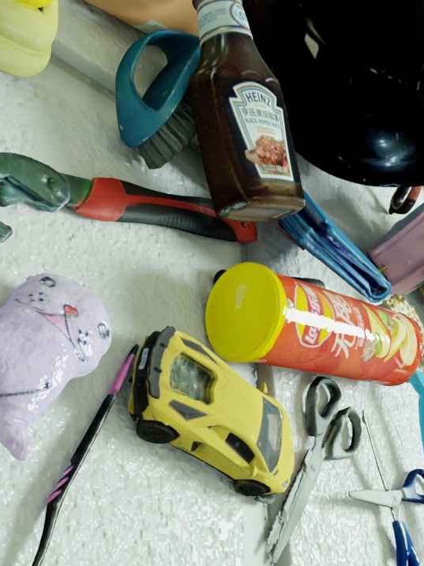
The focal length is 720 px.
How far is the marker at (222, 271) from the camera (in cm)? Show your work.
Opposite edges: (211, 279), (322, 281)
Real size across the view ≈ 9.2 cm
Apparent size = sqrt((322 - 211)^2 + (281 - 279)^2) = 111 px
Depth = focal length * real size / apparent size = 720 * 9.2 / 111 = 59.7 cm
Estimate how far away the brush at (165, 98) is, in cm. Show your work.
Opposite edges: (160, 30), (151, 168)
Real size across the view ≈ 10.6 cm
Apparent size = sqrt((160 - 151)^2 + (168 - 30)^2) = 138 px
Depth = focal length * real size / apparent size = 720 * 10.6 / 138 = 55.3 cm
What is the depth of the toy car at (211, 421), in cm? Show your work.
Opposite edges: (130, 369), (293, 460)
Real size across the view ≈ 12.2 cm
Apparent size = sqrt((293 - 130)^2 + (460 - 369)^2) = 187 px
Depth = focal length * real size / apparent size = 720 * 12.2 / 187 = 47.0 cm
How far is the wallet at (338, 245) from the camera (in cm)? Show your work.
Opposite edges: (295, 213), (380, 303)
Real size across the view ≈ 10.6 cm
Apparent size = sqrt((380 - 295)^2 + (303 - 213)^2) = 124 px
Depth = focal length * real size / apparent size = 720 * 10.6 / 124 = 61.5 cm
